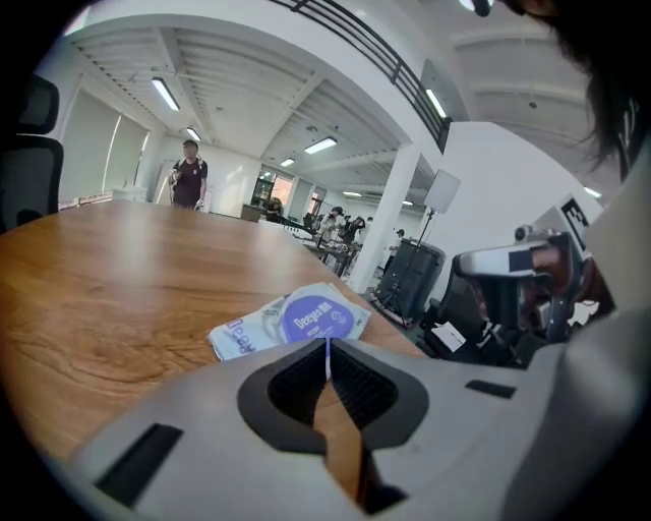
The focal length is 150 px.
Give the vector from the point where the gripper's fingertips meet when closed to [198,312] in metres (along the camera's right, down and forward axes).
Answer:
(-0.166, 0.010, 0.041)

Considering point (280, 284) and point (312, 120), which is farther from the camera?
point (312, 120)

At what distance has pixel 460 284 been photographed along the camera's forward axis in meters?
1.237

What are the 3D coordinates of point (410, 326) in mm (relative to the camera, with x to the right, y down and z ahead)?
(1017, 805, 1688)

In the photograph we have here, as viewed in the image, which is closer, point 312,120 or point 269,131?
point 312,120

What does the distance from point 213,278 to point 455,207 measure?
2.965 meters

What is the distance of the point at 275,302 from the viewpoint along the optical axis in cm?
19.1

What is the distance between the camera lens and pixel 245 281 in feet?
0.849

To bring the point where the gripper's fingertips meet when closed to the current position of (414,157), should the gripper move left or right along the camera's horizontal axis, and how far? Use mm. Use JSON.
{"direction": "right", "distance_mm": 1209}

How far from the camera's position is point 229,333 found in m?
0.120

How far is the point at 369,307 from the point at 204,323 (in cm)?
30.0

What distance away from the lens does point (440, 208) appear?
1315mm

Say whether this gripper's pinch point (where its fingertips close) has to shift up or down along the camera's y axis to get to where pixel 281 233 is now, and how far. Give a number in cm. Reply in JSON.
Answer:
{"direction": "up", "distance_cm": 19.9}

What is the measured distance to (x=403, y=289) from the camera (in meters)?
1.788

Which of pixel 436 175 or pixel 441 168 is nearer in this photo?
pixel 436 175

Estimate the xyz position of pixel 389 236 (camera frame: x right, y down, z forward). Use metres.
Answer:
(0.875, -0.352, 2.107)

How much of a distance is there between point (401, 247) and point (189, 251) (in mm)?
2051

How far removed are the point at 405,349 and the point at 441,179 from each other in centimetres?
168.3

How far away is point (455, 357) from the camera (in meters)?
0.746

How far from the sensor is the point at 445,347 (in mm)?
841

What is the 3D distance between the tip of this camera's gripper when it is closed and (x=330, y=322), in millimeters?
78

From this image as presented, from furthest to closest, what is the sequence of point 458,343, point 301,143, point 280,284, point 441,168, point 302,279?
point 301,143
point 441,168
point 458,343
point 302,279
point 280,284

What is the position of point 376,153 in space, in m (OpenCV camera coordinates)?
(1.023, -2.267, 2.762)

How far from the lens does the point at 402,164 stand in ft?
5.933

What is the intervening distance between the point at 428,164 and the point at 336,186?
3132 mm

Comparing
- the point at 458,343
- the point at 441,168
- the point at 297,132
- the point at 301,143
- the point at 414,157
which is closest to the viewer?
the point at 458,343

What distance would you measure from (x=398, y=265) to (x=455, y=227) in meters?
1.226
